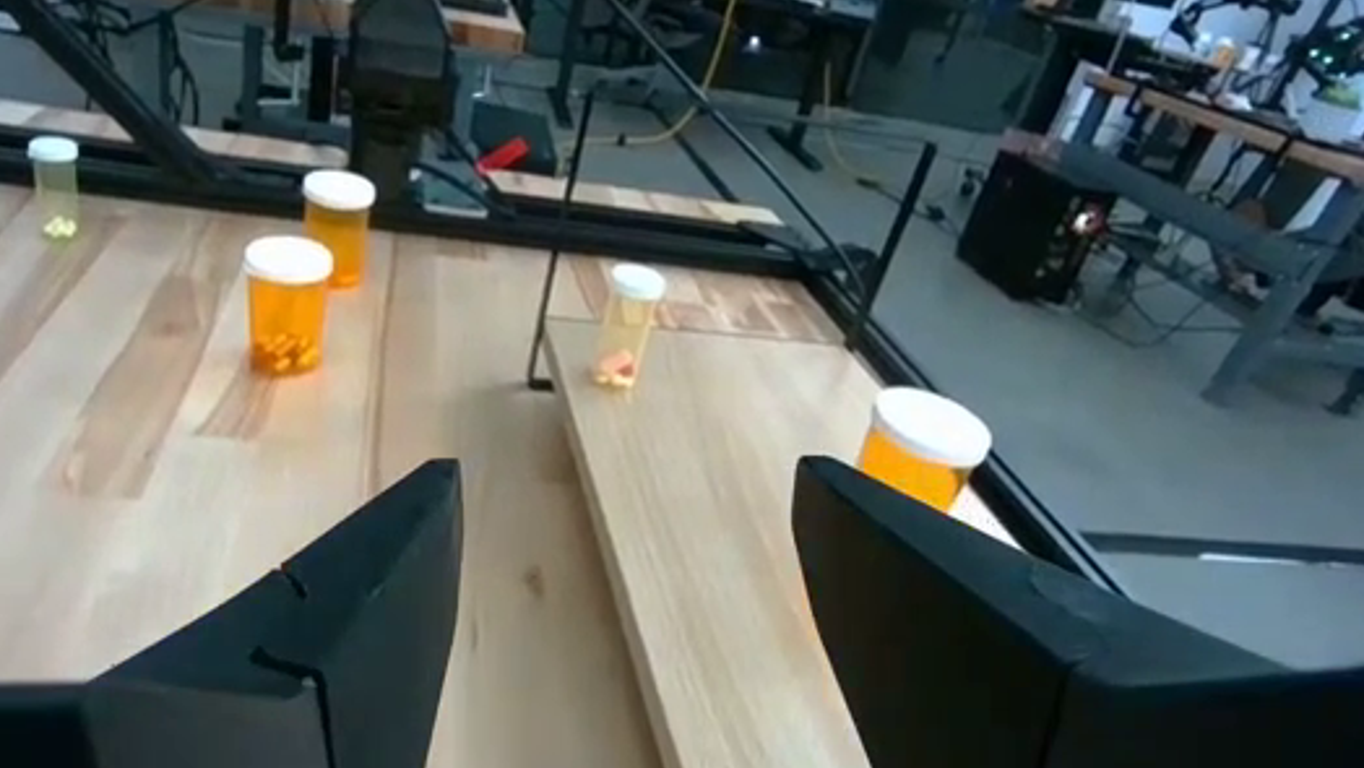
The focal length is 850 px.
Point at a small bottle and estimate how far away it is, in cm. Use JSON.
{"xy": [55, 152], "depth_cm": 53.2}
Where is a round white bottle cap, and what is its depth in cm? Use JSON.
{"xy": [287, 259], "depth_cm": 45.0}
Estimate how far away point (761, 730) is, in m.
0.27
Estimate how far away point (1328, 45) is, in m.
2.83
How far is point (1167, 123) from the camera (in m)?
3.28
